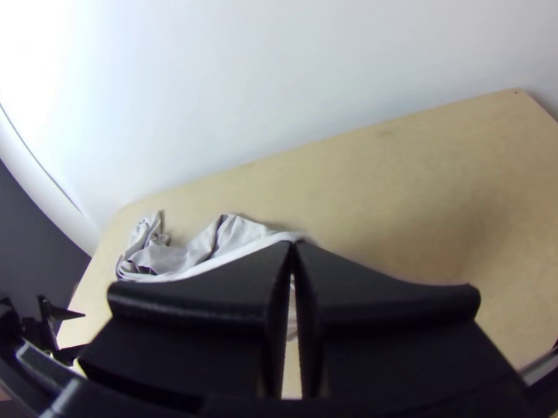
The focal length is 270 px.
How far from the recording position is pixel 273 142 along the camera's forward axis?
576 millimetres

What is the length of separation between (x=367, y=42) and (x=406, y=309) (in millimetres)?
477

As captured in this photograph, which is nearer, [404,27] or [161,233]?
[404,27]

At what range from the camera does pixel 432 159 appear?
0.342 metres

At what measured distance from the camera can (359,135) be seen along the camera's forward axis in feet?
1.543

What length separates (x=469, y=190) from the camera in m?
0.277

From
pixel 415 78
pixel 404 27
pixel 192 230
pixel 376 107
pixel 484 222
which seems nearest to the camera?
pixel 484 222

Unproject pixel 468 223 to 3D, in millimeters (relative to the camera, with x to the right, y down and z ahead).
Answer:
(219, 24, 254)

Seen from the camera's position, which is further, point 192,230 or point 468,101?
point 192,230

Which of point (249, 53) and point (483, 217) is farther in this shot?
point (249, 53)

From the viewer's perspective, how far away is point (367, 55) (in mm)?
397

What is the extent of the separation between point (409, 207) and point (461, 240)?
0.087 meters

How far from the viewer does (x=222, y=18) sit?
38.2 centimetres

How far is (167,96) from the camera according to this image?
521 millimetres

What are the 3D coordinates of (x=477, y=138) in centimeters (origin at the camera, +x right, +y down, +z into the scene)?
(30.3, -9.8, 31.5)

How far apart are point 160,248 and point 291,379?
1.153 ft

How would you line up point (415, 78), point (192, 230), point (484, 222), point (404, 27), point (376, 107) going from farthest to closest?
point (192, 230) → point (376, 107) → point (415, 78) → point (404, 27) → point (484, 222)

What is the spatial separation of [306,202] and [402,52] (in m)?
0.322

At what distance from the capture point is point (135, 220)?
724mm

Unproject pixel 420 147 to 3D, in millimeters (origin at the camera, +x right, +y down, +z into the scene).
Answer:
(223, -93, 370)

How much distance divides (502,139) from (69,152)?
1.157m

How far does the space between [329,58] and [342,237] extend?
316mm

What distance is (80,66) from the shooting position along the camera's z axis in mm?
467
